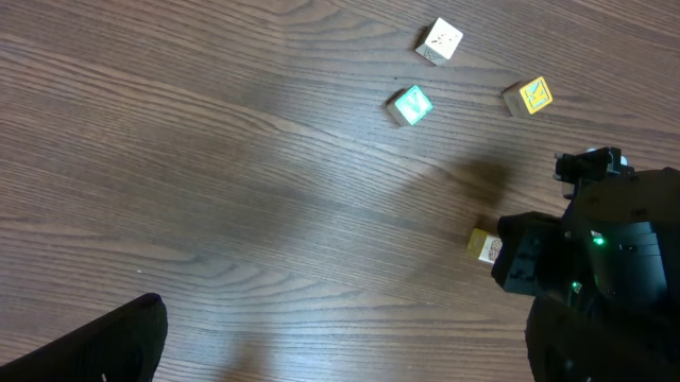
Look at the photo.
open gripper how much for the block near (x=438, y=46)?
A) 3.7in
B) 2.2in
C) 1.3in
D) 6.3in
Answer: C) 1.3in
